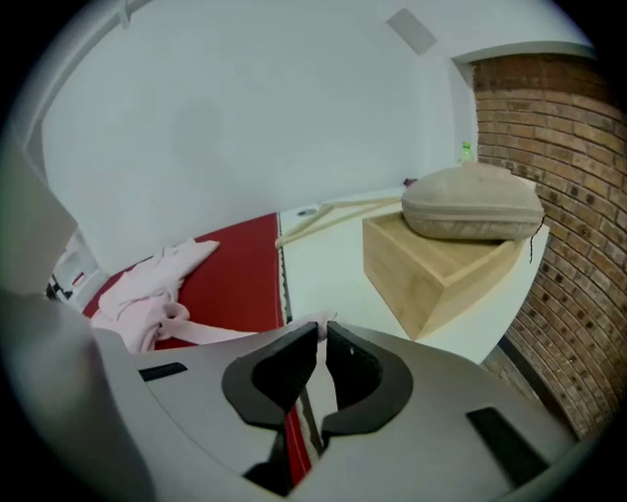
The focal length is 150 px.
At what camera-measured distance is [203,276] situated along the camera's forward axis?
0.29 metres

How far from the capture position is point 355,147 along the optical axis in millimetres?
511

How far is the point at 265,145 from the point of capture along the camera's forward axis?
0.46 meters

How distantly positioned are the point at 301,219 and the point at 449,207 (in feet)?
1.26

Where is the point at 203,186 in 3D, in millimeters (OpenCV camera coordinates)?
(-415, -244, 474)

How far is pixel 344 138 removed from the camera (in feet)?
1.61

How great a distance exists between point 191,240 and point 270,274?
17.18 inches

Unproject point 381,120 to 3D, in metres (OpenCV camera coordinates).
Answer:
(0.274, -0.540, 0.467)

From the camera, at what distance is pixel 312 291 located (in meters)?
0.20

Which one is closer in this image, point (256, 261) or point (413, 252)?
point (413, 252)

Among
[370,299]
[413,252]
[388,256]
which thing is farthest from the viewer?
[370,299]

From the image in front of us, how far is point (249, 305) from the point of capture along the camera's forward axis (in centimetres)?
20.0

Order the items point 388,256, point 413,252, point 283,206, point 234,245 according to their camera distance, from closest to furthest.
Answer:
point 413,252
point 388,256
point 234,245
point 283,206

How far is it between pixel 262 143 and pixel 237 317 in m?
0.55

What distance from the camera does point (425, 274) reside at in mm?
86

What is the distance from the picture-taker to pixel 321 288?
200 millimetres

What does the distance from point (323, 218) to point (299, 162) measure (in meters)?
0.27

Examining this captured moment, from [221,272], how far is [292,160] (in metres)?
0.45

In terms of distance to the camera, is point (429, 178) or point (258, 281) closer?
point (429, 178)

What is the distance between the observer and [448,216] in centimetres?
8.9

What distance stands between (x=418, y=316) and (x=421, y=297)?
0.066 ft

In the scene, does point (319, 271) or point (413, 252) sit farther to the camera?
point (319, 271)

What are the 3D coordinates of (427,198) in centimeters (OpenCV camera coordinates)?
(9.6, -4.4, 10.4)
